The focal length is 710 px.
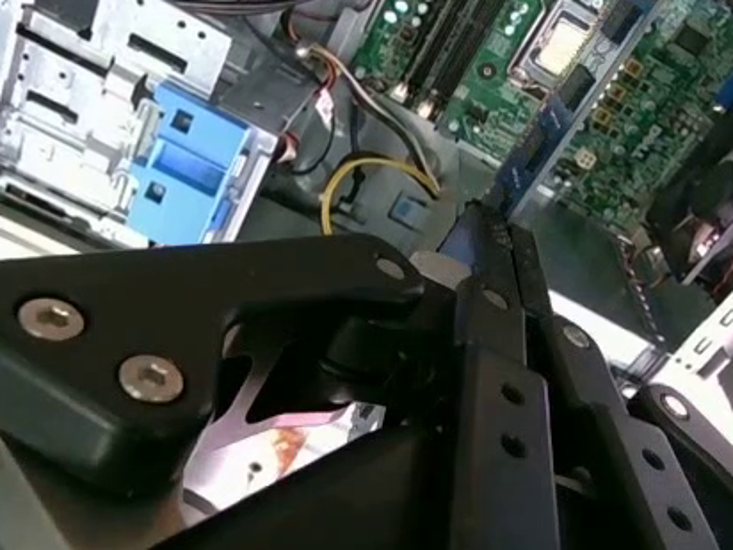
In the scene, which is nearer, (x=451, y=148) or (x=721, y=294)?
(x=721, y=294)

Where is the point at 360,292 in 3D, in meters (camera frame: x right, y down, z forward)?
(-0.001, 0.003, 0.108)

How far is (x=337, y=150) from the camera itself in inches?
20.61

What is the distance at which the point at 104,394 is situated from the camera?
73mm

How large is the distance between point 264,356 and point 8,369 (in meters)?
0.04

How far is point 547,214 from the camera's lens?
488mm

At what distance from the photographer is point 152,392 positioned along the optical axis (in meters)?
0.08

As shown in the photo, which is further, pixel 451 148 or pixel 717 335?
pixel 451 148

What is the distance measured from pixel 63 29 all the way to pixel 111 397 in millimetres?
324

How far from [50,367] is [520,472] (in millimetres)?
52

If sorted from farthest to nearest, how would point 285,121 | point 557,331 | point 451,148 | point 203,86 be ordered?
1. point 451,148
2. point 285,121
3. point 203,86
4. point 557,331

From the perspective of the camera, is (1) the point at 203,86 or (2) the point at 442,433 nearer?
(2) the point at 442,433

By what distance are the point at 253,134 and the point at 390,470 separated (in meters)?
0.30

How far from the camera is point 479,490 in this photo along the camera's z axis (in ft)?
0.24

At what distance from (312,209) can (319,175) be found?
1.06 inches

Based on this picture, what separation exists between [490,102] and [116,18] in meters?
0.24

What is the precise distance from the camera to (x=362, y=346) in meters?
0.11

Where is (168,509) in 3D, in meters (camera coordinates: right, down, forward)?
(-0.021, 0.025, 0.078)

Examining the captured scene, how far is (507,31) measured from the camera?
449mm

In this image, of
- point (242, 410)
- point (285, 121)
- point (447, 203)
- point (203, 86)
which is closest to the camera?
point (242, 410)

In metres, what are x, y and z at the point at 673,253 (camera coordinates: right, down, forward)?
(0.183, -0.013, 0.406)

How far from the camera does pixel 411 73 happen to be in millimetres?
468

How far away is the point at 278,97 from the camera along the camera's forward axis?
39.2cm
